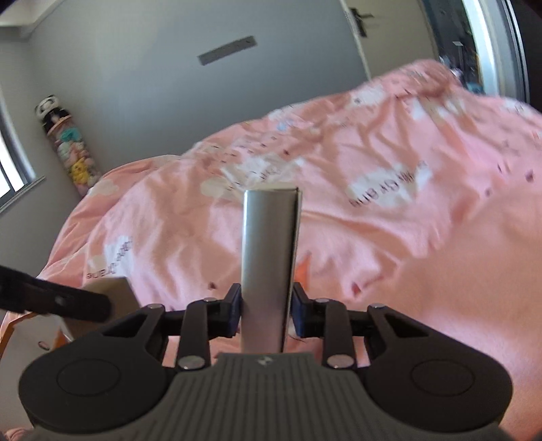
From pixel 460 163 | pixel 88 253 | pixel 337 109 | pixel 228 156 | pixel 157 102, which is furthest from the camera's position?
pixel 157 102

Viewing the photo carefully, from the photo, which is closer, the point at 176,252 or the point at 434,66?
the point at 176,252

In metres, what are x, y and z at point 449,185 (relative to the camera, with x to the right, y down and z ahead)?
(0.261, -0.062, 0.291)

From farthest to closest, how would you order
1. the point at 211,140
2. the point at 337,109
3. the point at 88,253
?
1. the point at 211,140
2. the point at 337,109
3. the point at 88,253

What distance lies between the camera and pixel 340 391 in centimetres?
4.5

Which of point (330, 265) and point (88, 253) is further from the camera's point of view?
point (88, 253)

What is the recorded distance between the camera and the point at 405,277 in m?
0.18

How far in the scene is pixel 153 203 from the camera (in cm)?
47.9

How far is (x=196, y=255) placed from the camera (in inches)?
14.43

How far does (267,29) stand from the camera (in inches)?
57.79

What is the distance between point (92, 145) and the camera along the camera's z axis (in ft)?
5.74

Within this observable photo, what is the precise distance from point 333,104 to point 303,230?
677 millimetres

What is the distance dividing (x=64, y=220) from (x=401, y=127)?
2208 millimetres

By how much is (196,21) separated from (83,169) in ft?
4.90

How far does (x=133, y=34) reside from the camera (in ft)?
4.42

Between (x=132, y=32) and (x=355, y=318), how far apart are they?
228.1 centimetres

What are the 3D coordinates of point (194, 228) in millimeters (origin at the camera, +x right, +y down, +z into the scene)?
(-128, -1, 436)

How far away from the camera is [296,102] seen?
5.796 feet

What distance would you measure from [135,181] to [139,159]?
118.9 cm

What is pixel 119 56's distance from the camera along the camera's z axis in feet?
4.66

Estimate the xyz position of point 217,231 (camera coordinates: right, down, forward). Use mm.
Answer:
(-80, 4, 410)

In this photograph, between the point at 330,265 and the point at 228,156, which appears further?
the point at 228,156

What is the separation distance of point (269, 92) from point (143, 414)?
1.98 metres
